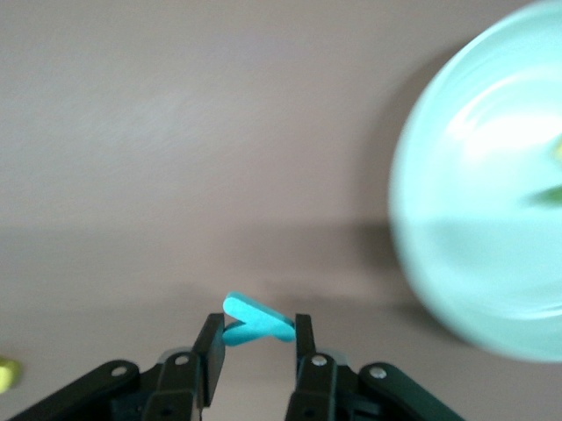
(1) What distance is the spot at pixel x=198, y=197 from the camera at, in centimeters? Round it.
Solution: roughly 22 cm
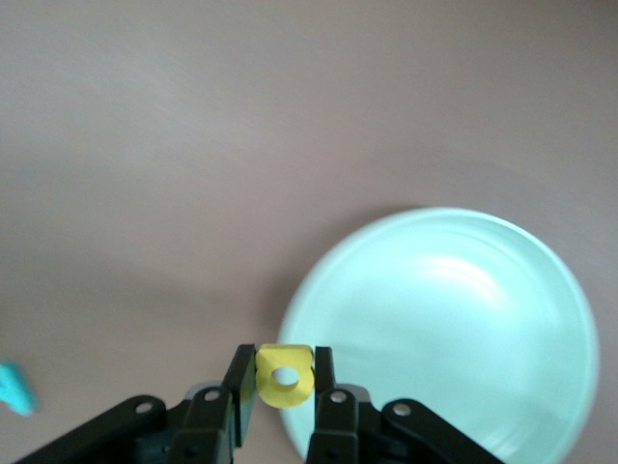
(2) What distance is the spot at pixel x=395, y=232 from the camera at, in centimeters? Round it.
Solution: roughly 23 cm
